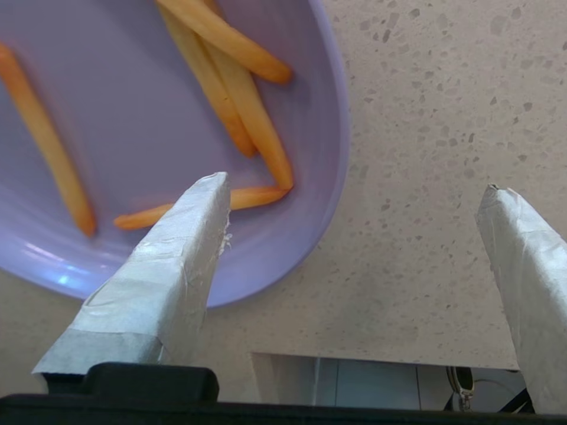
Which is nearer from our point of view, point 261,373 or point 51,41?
point 51,41

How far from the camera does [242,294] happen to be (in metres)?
0.18

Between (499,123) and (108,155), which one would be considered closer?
(499,123)

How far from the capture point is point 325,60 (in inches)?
5.26

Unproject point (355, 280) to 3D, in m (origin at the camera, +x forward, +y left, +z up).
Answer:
(0.203, -0.039, -0.037)

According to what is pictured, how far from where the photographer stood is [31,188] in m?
0.20

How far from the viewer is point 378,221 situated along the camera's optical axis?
176mm

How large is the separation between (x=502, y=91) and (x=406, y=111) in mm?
35

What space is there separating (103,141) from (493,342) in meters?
0.23

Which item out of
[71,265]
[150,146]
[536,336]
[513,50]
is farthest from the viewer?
[71,265]

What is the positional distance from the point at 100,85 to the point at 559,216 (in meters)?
0.20

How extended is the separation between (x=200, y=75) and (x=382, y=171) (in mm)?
81

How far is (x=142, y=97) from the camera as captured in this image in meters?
0.16

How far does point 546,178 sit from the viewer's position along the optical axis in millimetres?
148

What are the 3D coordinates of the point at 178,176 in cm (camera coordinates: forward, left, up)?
(18.0, 4.8, 1.6)

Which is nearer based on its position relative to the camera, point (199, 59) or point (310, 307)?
point (199, 59)

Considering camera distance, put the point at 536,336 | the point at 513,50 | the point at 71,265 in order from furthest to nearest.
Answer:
the point at 71,265
the point at 513,50
the point at 536,336

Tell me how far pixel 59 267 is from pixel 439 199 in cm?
18.8

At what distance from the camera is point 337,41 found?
0.13 meters

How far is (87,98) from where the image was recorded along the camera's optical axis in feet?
0.53

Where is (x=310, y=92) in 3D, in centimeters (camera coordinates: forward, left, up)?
(14.4, -1.0, 4.5)

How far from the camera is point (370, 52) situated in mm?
132

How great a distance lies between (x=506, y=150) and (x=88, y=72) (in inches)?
6.57
